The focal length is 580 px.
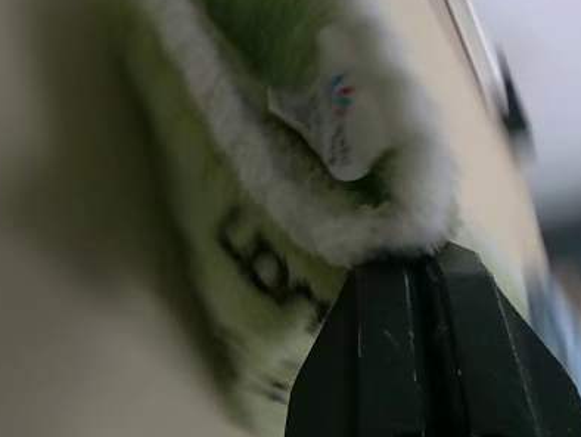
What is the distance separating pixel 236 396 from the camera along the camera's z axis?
0.124m

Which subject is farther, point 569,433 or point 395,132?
point 395,132

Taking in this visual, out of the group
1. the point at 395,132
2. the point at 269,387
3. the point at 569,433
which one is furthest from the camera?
the point at 269,387

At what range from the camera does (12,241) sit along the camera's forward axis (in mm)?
98

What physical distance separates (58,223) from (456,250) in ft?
0.227

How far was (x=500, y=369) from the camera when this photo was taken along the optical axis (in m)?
0.061

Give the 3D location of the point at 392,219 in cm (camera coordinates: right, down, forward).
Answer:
(1.5, 0.0, 8.1)

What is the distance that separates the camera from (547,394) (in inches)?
2.39

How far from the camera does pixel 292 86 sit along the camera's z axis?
10.9cm

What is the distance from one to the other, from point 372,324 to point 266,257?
45 millimetres

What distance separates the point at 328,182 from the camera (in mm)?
98

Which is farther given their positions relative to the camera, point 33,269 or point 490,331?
point 33,269

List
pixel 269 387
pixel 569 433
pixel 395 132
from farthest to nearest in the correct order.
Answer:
pixel 269 387 > pixel 395 132 > pixel 569 433

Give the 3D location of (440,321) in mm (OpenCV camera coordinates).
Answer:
(18, 12, 68)

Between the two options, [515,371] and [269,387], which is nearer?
[515,371]

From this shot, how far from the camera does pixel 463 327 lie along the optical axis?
0.065 meters

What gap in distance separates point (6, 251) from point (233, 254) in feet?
0.125

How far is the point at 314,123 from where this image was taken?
0.336 feet

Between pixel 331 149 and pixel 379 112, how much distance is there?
0.011 meters

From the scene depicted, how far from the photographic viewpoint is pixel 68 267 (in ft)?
0.344

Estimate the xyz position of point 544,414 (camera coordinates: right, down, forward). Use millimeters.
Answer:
(27, 21, 59)

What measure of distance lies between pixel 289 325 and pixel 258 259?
14mm
